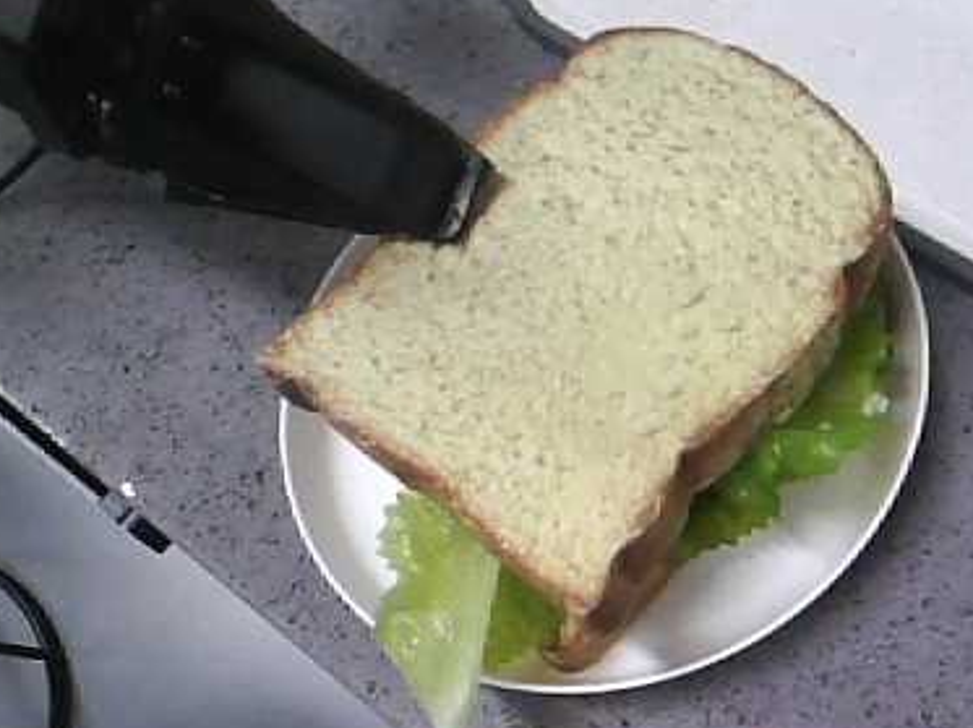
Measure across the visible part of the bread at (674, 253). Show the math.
Physical size ~ 14.1 cm
Edge pixels: (436, 498), (823, 102)
Size in pixels = sqrt((823 - 436)**2 + (498 - 102)**2) = 554 px
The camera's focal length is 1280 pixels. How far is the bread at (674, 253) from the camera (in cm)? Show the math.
Distance from the camera = focal length * physical size / size in pixels = 1280 * 14.1 / 554 = 32.6 cm
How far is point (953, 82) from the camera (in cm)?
38.7
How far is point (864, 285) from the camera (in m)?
0.307
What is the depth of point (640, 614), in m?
0.340
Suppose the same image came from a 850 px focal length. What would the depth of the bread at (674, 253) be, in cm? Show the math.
Distance from the camera = focal length * physical size / size in pixels = 850 * 14.1 / 554 = 21.6 cm
